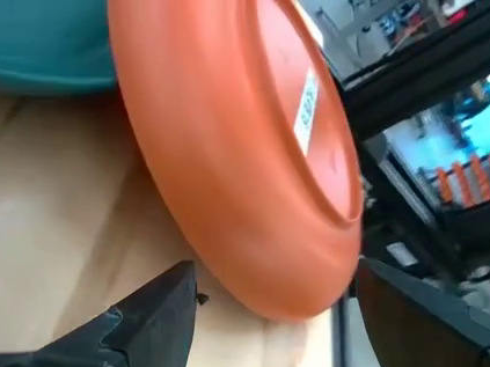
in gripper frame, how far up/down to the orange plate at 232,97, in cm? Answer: 4.9 up
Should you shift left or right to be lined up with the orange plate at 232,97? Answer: left
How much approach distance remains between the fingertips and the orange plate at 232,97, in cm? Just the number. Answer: 2.1
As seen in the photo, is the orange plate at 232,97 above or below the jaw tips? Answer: above
